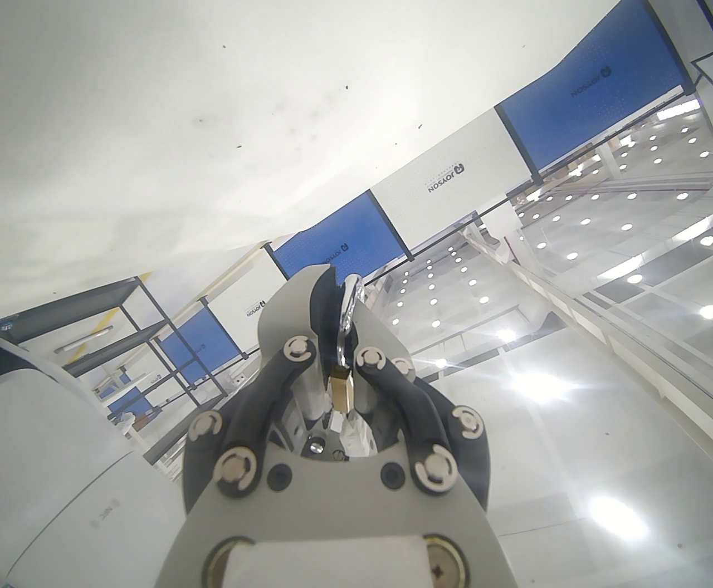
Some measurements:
What's the depth of pixel (x=585, y=547) in this frame?
(A) 6.76 meters
(B) 3.59 meters
B
What is the distance between pixel (x=325, y=179) and pixel (x=527, y=471), measured point to point?
(A) 3.93 meters
(B) 6.79 meters
(C) 2.27 meters
(D) 1.32 meters
B
Pixel (x=422, y=352) — depth?
(A) 6.04 meters
(B) 8.48 meters
A
Which one is farther, camera-wise: pixel (x=547, y=557) or pixel (x=325, y=179)?
(A) pixel (x=325, y=179)
(B) pixel (x=547, y=557)
B
Which has the larger depth value, pixel (x=527, y=471) or pixel (x=81, y=426)?
(A) pixel (x=527, y=471)
(B) pixel (x=81, y=426)
A
need distance pixel (x=585, y=547) to pixel (x=81, y=426)
(A) 6.44 meters
(B) 4.14 meters
(C) 10.02 meters
A
